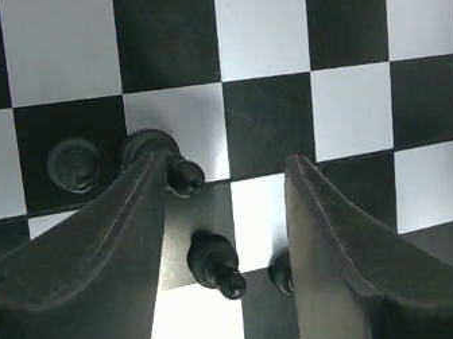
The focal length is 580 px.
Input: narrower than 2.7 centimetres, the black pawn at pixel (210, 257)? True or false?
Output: true
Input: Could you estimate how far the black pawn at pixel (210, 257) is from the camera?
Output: 183 millimetres
